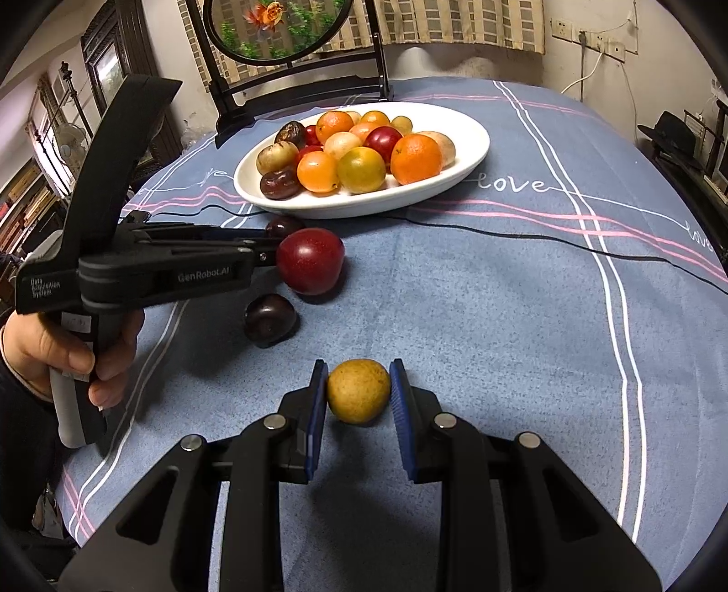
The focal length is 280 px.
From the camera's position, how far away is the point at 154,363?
0.162m

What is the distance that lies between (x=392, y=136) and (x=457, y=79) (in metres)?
0.445

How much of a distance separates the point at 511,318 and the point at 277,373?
0.130 metres

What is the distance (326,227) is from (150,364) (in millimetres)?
175

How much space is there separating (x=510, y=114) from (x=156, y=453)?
20.61 inches

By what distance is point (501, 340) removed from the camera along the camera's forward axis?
0.131 metres

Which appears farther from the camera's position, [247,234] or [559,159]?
[559,159]

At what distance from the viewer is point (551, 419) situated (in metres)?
0.101

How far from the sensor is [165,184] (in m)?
0.388

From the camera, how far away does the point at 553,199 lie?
184 mm

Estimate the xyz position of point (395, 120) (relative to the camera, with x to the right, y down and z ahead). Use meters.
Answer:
(0.037, -0.201, 0.278)

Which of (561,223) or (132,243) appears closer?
(132,243)

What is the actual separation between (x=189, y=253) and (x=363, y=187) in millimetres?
144

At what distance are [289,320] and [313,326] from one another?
0.049 ft

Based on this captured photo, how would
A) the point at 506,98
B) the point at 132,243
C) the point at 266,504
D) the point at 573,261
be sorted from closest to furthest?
the point at 266,504, the point at 132,243, the point at 573,261, the point at 506,98

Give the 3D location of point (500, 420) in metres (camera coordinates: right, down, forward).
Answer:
(0.062, 0.056, 0.108)

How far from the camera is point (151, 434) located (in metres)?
0.128

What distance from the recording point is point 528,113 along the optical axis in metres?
0.297

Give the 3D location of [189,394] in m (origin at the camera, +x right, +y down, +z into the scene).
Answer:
(-0.109, 0.062, 0.143)

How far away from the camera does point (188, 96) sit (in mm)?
1023

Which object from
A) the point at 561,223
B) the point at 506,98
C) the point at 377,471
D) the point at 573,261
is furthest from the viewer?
the point at 506,98

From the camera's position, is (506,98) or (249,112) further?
(249,112)

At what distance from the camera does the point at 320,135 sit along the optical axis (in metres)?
0.277
